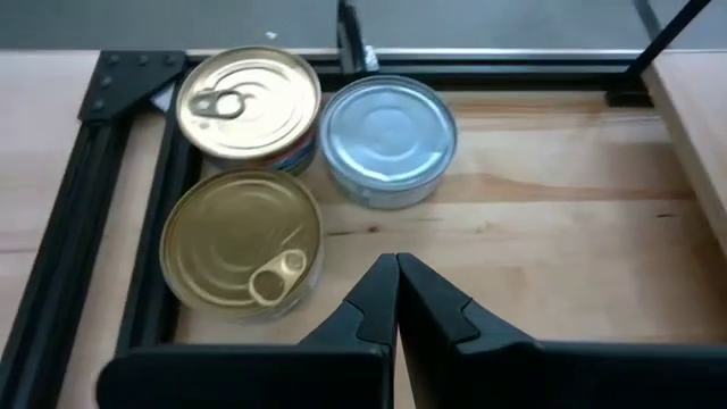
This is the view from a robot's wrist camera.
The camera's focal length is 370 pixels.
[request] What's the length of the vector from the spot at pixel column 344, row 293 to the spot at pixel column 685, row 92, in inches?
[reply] About 10.0 inches, straight-line.
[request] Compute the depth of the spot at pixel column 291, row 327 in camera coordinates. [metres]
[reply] 0.211 metres from the camera.
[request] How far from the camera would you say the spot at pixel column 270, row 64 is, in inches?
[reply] Roughly 9.4 inches.
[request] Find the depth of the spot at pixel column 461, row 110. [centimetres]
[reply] 27.8 centimetres, roughly.
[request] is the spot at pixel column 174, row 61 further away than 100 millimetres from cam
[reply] yep
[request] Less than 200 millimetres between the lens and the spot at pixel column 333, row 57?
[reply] nope
